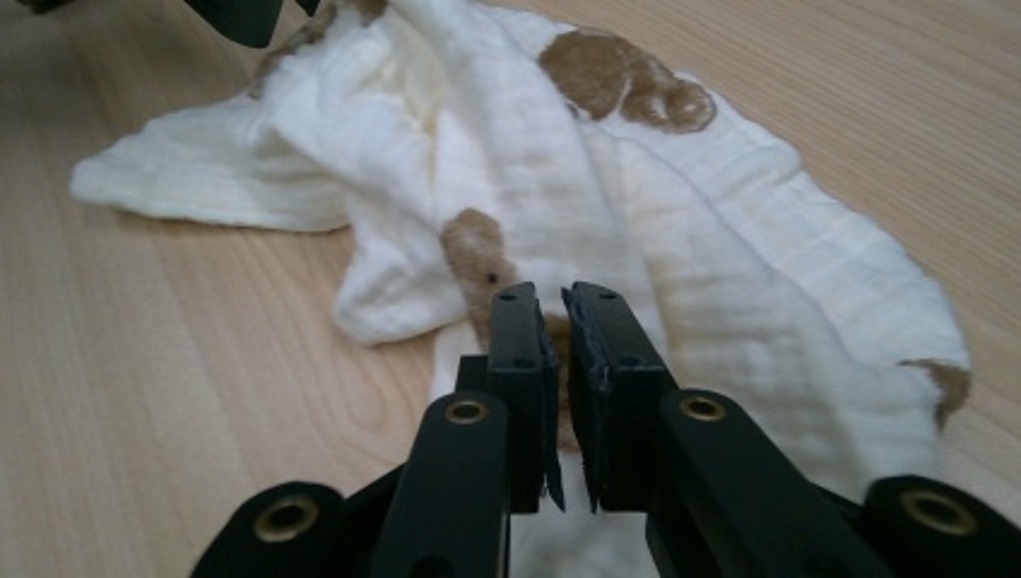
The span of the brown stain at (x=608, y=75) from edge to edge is 2.4cm.
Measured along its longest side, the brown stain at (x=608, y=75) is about 5.5cm.
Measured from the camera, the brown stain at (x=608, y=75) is 16.9cm away.
